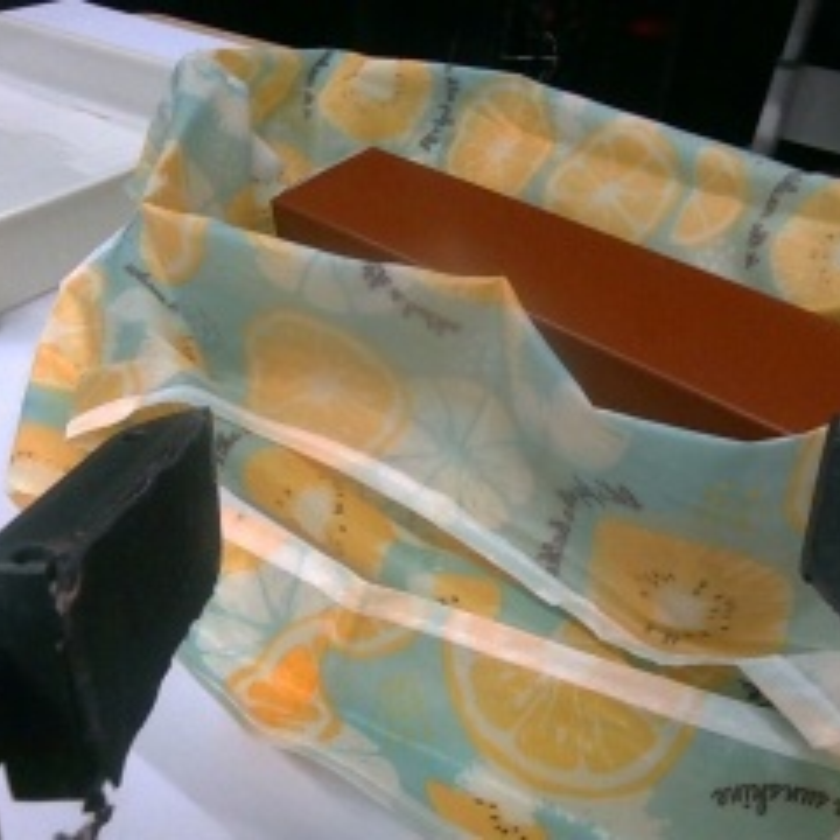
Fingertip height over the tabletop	83 mm
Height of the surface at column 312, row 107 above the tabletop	56 mm
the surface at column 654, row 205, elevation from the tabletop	58 mm
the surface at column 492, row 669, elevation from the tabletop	17 mm
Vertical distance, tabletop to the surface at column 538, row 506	30 mm
